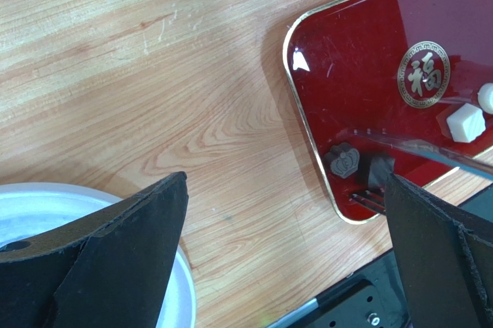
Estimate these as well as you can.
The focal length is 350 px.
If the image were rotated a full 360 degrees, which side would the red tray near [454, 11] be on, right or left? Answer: right
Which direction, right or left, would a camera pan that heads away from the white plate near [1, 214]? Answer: right
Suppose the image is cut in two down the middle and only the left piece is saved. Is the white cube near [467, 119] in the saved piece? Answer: no
